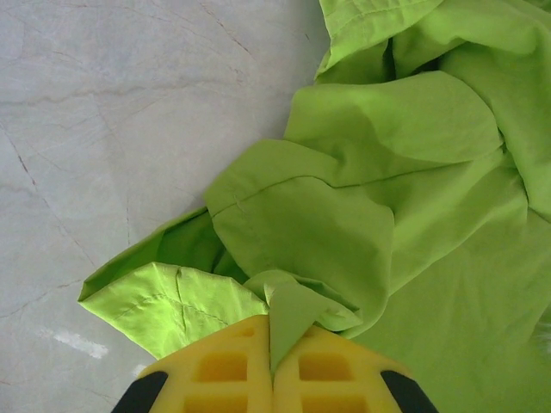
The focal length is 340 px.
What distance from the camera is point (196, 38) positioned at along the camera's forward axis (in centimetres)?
20.1

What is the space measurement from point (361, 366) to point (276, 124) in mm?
168

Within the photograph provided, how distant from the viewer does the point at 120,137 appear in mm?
192

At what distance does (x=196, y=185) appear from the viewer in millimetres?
201

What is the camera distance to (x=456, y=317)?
0.750ft

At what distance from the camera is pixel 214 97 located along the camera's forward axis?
0.666ft

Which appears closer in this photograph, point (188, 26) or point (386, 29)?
point (386, 29)

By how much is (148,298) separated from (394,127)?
0.496ft

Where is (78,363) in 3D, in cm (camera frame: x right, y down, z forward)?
(-10.7, 8.7, 18.7)

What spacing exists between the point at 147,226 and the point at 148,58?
9.8cm

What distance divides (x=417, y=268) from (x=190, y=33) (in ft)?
0.622

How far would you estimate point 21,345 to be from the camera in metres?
0.181

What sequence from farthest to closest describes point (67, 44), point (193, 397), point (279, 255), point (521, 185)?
point (521, 185) > point (67, 44) > point (279, 255) > point (193, 397)

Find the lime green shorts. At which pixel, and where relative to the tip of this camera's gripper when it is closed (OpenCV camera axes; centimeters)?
(386, 215), offset (5.7, -3.1, 7.5)

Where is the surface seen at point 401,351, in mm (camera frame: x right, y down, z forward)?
(86, 94, 220)

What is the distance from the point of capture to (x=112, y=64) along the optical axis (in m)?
0.191

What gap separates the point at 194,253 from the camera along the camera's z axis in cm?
18.5

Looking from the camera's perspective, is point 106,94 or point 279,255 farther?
point 106,94
